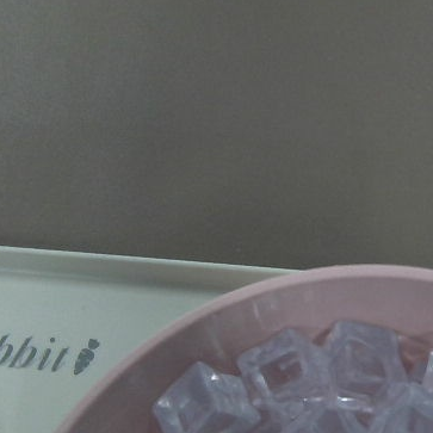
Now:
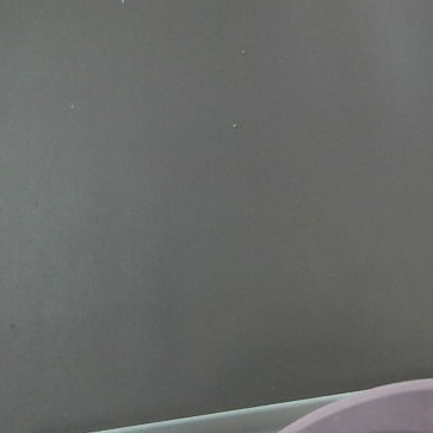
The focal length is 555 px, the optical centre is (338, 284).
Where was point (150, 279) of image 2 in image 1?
[131, 100]
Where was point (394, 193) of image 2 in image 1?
[424, 82]
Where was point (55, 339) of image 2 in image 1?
[7, 137]
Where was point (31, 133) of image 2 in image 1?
out of view
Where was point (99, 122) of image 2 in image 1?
out of view
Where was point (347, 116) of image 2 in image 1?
out of view
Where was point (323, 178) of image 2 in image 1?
[352, 42]
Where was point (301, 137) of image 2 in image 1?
out of view
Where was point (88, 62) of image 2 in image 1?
out of view
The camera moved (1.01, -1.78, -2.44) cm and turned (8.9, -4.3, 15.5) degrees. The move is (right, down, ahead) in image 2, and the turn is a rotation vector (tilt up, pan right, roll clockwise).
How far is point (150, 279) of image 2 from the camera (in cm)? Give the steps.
Match in image 1: (131, 100)
Lens distortion: small
Without the rotation = (131, 100) rotated by (-8.9, 4.3, -15.5) degrees = (155, 246)
Parallax in y = 246 − 279 = -33 px
Pixels from centre = 246 − 284 = -38 px
Depth = (focal length × move down − pixels from centre × move ahead) / parallax = (555 × (-1.78) − (-38) × (-2.44)) / (-33) = (-987.9 − 92.72) / (-33) = -1080.62 / (-33) = 32.7 cm
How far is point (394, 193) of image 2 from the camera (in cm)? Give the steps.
Match in image 1: (424, 82)
Lens distortion: small
Without the rotation = (424, 82) rotated by (-8.9, 4.3, -15.5) degrees = (418, 152)
Parallax in y = 152 − 193 = -41 px
Pixels from centre = 152 − 284 = -132 px
Depth = (focal length × move down − pixels from centre × move ahead) / parallax = (555 × (-1.78) − (-132) × (-2.44)) / (-41) = (-987.9 − 322.08) / (-41) = -1309.98 / (-41) = 32.0 cm
